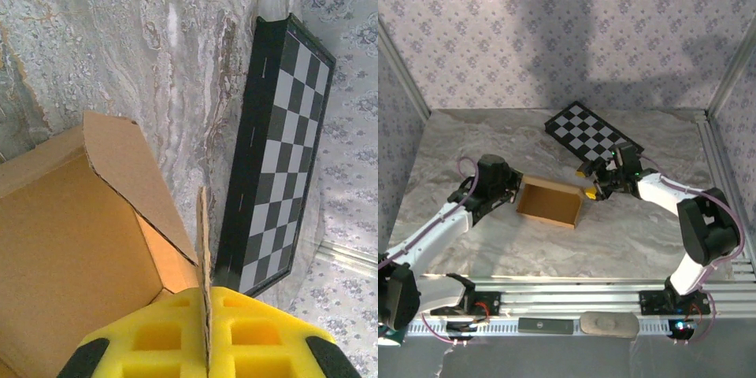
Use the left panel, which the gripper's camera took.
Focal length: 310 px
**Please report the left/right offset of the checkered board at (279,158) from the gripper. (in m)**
right: 0.096

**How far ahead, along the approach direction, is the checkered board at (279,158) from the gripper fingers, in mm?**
306

